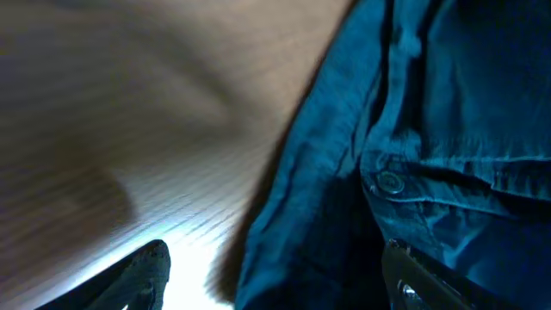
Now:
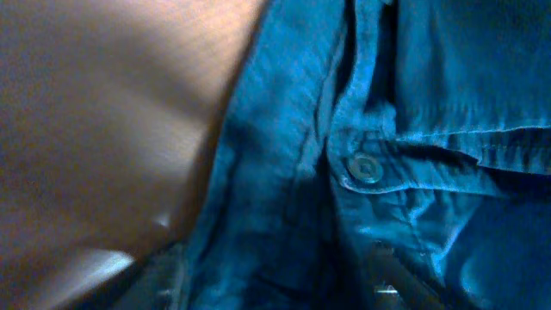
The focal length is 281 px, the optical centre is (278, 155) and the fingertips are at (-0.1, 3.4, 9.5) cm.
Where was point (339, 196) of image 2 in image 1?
[370, 201]
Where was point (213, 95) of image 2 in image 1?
[283, 118]
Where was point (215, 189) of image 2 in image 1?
[277, 188]
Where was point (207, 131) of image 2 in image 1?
[275, 145]
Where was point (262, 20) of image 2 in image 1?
[319, 69]
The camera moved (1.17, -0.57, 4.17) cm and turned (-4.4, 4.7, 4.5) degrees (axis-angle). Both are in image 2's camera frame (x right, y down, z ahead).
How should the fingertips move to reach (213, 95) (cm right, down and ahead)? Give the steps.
Same point in image 1: (283, 118)
Lens distortion: small
With the camera's turn undone = (283, 118) rotated by (4.4, -4.7, -4.5) degrees = (256, 96)
Parallax in x = 256 - 213 = 43 px
Pixels from centre = 256 - 278 = -22 px
Depth = (focal length * move right - pixels from centre * move ahead) / parallax = (281 * 1.17 - (-22) * 4.17) / 43 = (328.77 - (-91.74)) / 43 = 420.51 / 43 = 9.8 cm
Right of the camera = (x - centre x) * depth / focal length = (213 - 278) * 9.8 / 281 = -2.3 cm
Down from the camera = (y - centre y) * depth / focal length = (95 - 155) * 9.8 / 281 = -2.1 cm
Offset = (right, down, depth) - fingertips = (-2.3, -2.1, 9.8) - (-0.1, 3.4, 9.5) = (-2.2, -5.5, 0.3) cm
If I closed now, would that point be between the fingertips? no
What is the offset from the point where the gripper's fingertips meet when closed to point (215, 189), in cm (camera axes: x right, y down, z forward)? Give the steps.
Same point in image 1: (277, 188)
Lens distortion: small
With the camera's turn undone = (277, 188) rotated by (4.4, -4.7, -4.5) degrees = (256, 167)
Parallax in x = 256 - 215 = 41 px
Pixels from centre = 256 - 278 = -22 px
Depth = (focal length * move right - pixels from centre * move ahead) / parallax = (281 * 1.17 - (-22) * 4.17) / 41 = (328.77 - (-91.74)) / 41 = 420.51 / 41 = 10.3 cm
Right of the camera = (x - centre x) * depth / focal length = (215 - 278) * 10.3 / 281 = -2.3 cm
Down from the camera = (y - centre y) * depth / focal length = (189 - 155) * 10.3 / 281 = 1.2 cm
Offset = (right, down, depth) - fingertips = (-2.3, 1.2, 10.3) - (-0.1, 3.4, 9.5) = (-2.2, -2.2, 0.8) cm
If I closed now, would that point be between the fingertips? no
